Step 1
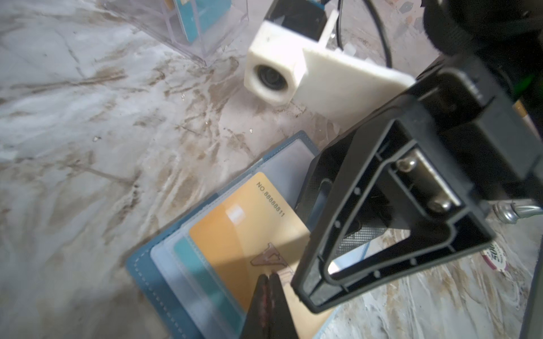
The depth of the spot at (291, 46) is 9.6 cm.
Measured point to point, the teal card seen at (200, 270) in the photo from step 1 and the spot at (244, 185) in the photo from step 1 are 4.9 cm apart.
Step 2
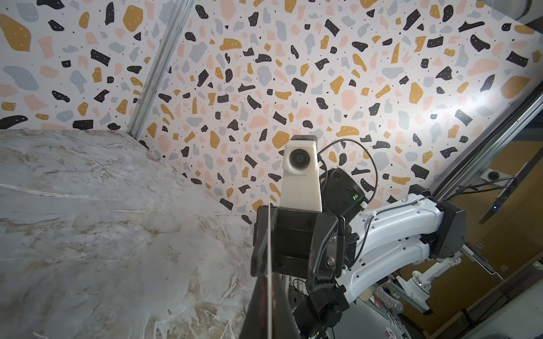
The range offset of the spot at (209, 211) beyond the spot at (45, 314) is 37.1 cm.
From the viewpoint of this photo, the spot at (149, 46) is 60.4 cm away.
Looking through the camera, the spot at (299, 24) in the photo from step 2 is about 60.9 cm away.
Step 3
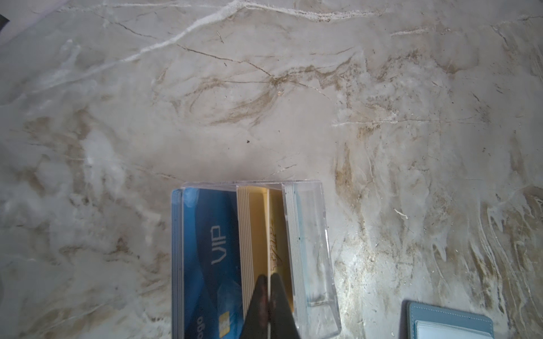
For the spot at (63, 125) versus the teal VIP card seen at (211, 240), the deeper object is the spot at (63, 125).
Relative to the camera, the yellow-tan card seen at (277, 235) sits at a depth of 13.5 cm.
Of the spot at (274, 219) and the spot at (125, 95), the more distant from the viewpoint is the spot at (125, 95).
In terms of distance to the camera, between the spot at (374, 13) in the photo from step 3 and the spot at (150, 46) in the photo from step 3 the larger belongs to the spot at (374, 13) in the photo from step 3.
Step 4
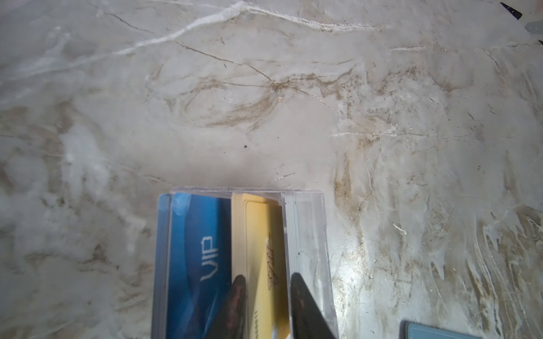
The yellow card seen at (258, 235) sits 11.7 cm from the camera.
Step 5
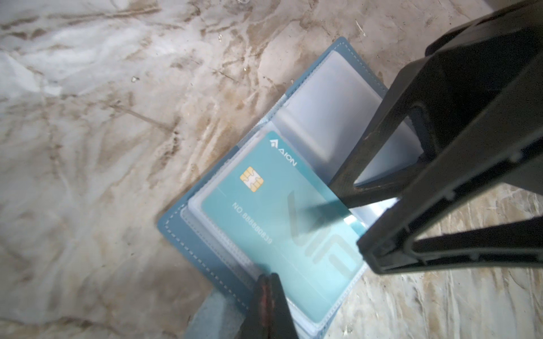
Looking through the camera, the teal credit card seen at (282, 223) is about 10.2 cm away.
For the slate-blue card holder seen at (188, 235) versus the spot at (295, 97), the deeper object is the spot at (295, 97).
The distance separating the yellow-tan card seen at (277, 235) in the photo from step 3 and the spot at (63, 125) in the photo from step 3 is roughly 20.3 cm.
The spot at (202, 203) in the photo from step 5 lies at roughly 9.7 cm from the camera.
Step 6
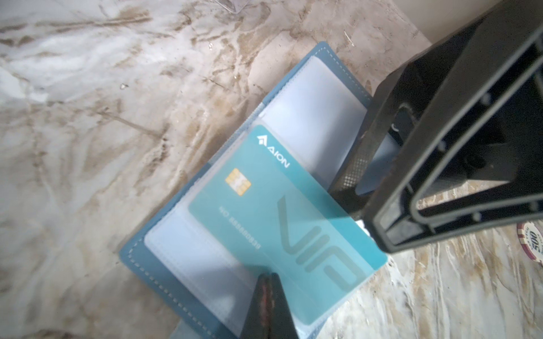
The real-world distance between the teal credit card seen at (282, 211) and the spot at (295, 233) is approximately 1.2 cm.
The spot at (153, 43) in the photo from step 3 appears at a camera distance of 19.3 cm.
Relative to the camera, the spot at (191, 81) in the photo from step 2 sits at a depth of 68.3 cm.
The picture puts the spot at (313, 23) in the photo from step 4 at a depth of 23.5 cm.
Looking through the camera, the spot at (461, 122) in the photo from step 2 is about 58.3 cm away.
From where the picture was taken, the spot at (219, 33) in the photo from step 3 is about 20.9 cm away.
